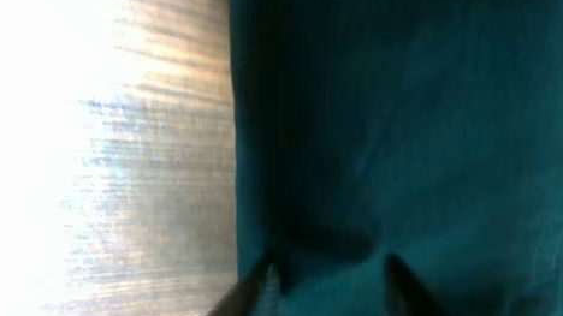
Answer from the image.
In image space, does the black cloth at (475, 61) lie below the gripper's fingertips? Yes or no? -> No.
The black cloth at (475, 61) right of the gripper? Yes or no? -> Yes.
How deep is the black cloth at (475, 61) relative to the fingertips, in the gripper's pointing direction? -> 0.055 m.
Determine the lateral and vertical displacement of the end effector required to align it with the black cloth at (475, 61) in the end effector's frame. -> 0.047 m to the right, then 0.037 m up.
